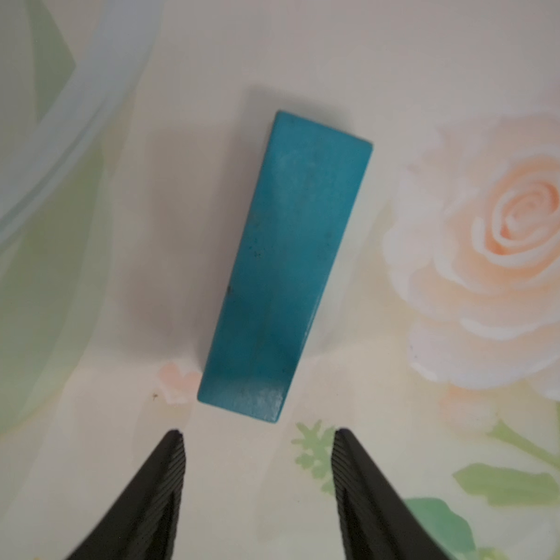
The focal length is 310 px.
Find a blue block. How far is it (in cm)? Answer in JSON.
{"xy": [316, 160], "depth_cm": 9.3}
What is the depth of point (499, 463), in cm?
12.5
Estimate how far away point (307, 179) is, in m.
0.094
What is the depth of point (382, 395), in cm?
11.9
